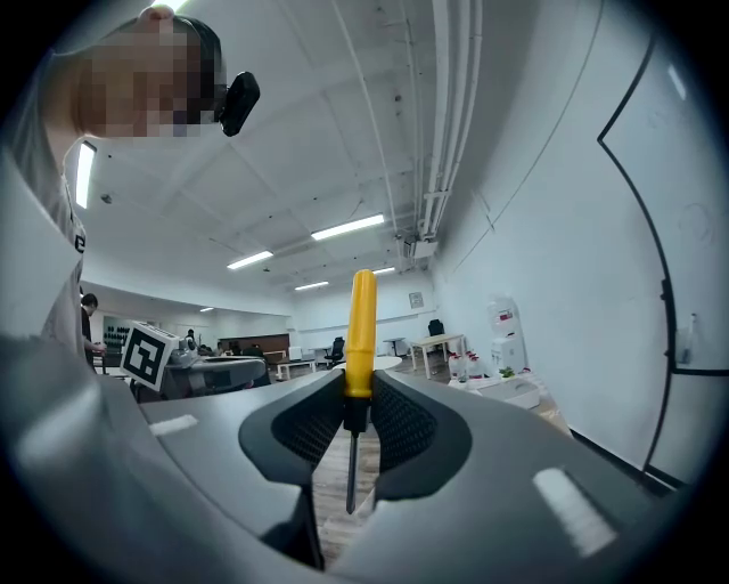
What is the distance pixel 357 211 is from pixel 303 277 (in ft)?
11.271

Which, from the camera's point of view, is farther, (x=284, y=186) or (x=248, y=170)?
(x=284, y=186)

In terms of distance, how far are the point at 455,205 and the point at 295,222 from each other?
3.086 metres

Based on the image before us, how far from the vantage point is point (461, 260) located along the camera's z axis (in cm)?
285.6

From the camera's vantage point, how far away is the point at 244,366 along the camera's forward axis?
0.624ft

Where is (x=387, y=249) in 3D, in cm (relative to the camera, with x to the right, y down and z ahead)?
(73.6, -112.3, 485.2)

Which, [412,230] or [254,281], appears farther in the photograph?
[254,281]

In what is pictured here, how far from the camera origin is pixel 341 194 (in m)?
2.847

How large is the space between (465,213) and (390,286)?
155.54 inches

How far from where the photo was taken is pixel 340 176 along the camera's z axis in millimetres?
2491

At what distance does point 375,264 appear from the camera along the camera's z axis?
18.583ft

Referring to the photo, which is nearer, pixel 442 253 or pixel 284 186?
pixel 284 186

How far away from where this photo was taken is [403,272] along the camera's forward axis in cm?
599.1

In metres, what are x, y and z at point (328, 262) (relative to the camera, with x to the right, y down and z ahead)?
(-1.030, -0.780, 5.201)

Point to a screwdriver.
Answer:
(359, 337)

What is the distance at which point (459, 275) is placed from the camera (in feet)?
10.255

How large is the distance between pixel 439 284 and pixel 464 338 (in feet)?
6.125

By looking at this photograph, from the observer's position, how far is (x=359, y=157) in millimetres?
2214
